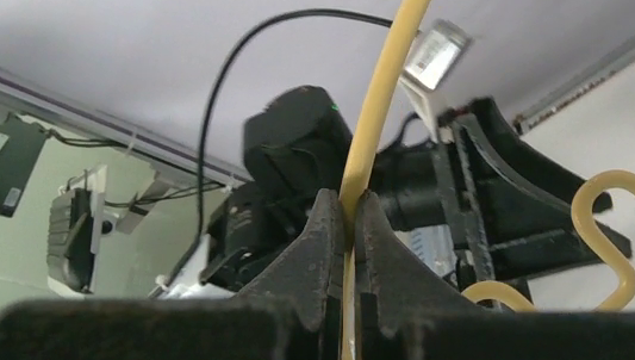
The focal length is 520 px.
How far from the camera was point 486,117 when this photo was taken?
37.1 cm

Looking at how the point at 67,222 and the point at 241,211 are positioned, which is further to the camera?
the point at 67,222

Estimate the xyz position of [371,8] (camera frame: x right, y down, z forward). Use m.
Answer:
(0.064, -0.203, 0.594)

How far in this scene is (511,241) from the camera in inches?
11.50

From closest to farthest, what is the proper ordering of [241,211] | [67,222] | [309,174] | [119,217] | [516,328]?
1. [516,328]
2. [309,174]
3. [241,211]
4. [67,222]
5. [119,217]

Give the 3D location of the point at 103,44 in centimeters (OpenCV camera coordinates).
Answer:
(-26.5, -16.9, 64.7)

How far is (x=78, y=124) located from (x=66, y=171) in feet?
1.255

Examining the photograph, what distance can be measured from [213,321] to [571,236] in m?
0.295

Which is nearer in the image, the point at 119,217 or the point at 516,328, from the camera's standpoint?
the point at 516,328

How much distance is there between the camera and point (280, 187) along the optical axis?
0.352 m

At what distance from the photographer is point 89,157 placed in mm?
794

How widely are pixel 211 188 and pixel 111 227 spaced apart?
20.7 centimetres

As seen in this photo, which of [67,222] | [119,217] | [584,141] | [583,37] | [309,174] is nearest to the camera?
[309,174]

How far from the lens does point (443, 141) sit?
31.4cm

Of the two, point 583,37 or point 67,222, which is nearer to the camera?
point 583,37

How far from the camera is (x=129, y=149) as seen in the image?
75.9cm

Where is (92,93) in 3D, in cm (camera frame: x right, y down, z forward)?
(-30.6, -11.9, 71.6)

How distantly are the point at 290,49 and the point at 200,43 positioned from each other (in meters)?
0.111

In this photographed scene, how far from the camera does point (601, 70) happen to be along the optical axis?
58.9 cm

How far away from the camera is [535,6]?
0.582 meters

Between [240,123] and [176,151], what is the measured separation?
0.110 m

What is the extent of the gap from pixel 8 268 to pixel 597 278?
150.6cm

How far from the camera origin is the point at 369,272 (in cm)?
8.8
